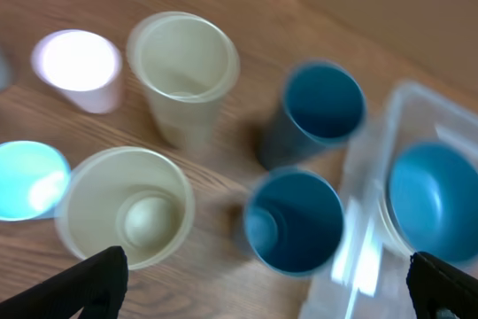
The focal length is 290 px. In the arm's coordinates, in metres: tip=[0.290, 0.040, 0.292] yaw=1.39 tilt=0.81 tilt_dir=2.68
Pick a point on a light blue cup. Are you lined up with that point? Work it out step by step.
Light blue cup: pixel (17, 178)
Spot straight below the gripper: (203, 254)
Error right in the image ~ -0.207 m
Error up in the image ~ 0.076 m
Image right, in the arm's axes = (cos(yaw), sin(yaw)) = (cos(1.39), sin(1.39)) = (0.180, 0.984)
Image up, in the arm's axes = (-sin(yaw), cos(yaw)) = (-0.984, 0.180)
Move = error right * image right + error up * image up = -0.207 * (0.180, 0.984) + 0.076 * (-0.984, 0.180) = (-0.112, -0.190) m
New position = tip + move = (0.290, 0.040) + (-0.112, -0.190) = (0.178, -0.150) m
Distance to move = sqrt((-0.112)**2 + (-0.190)**2) = 0.221 m
Lined up (within 0.02 m)? 0.221 >= 0.02, so no
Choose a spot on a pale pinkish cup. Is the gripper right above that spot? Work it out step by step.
Pale pinkish cup: pixel (75, 62)
Spot straight below the gripper: (203, 254)
Error right in the image ~ -0.166 m
Error up in the image ~ 0.209 m
Image right, in the arm's axes = (cos(yaw), sin(yaw)) = (cos(1.39), sin(1.39)) = (0.180, 0.984)
Image up, in the arm's axes = (-sin(yaw), cos(yaw)) = (-0.984, 0.180)
Move = error right * image right + error up * image up = -0.166 * (0.180, 0.984) + 0.209 * (-0.984, 0.180) = (-0.236, -0.126) m
New position = tip + move = (0.290, 0.040) + (-0.236, -0.126) = (0.054, -0.086) m
Distance to move = sqrt((-0.236)**2 + (-0.126)**2) = 0.268 m
Lined up (within 0.02 m)? 0.268 >= 0.02, so no
